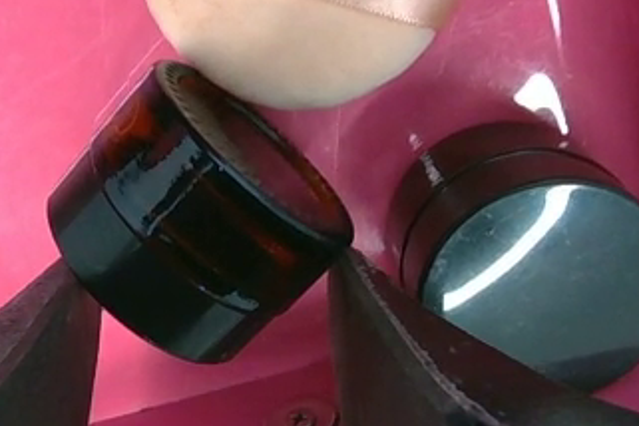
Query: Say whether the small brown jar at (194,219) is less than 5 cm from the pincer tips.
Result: Yes
